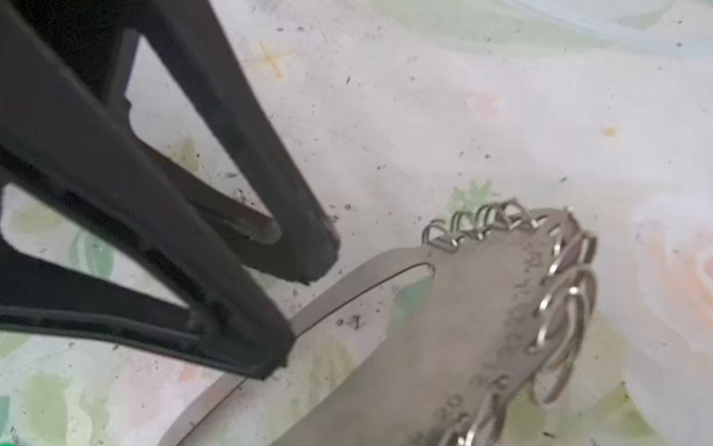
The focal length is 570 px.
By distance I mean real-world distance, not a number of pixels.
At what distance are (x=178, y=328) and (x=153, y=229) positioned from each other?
2.3 cm

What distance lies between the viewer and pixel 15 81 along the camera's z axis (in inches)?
3.14

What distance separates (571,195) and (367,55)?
0.13 meters

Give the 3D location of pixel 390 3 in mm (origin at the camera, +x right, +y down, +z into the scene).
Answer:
(18, -117, 361)

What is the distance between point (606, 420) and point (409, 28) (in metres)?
0.23

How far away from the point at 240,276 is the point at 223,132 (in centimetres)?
3.4

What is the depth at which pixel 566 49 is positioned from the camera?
335mm

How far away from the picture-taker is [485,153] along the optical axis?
0.943ft

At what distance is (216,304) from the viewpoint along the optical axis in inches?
3.95

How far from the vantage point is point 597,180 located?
277 millimetres

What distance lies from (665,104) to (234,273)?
0.28m

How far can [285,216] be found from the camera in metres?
0.12

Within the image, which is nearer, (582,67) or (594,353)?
(594,353)

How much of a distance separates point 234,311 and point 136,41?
5.9cm

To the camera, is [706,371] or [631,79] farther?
[631,79]

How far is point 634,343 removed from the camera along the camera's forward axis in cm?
22.6

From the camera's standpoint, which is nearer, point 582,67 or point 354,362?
point 354,362

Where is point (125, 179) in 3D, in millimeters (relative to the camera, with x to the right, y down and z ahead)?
(-36, -6, 87)

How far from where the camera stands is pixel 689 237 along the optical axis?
25.8 cm

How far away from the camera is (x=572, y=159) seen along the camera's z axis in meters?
0.28

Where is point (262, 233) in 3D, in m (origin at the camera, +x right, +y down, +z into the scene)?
(-0.023, 0.003, 0.134)
